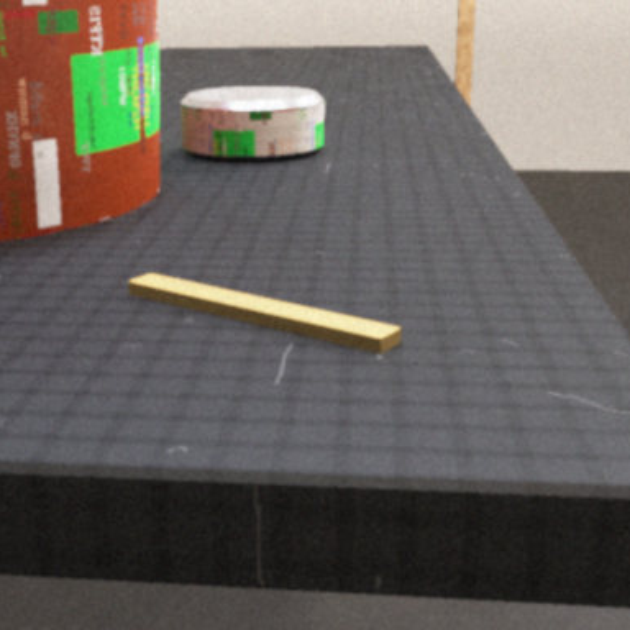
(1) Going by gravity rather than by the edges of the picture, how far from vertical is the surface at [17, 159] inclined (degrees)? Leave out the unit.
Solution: 2
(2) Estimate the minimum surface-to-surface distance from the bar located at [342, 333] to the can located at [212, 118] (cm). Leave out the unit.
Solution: 24.0
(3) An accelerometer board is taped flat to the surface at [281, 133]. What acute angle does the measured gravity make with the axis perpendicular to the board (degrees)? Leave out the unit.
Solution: 90
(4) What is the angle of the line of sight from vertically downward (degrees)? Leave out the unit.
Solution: 72
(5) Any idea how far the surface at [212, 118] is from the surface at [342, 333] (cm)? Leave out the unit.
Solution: 31.2
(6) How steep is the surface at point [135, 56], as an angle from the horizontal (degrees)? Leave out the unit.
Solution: 89
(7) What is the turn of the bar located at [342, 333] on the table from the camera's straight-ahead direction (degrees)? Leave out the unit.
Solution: 55
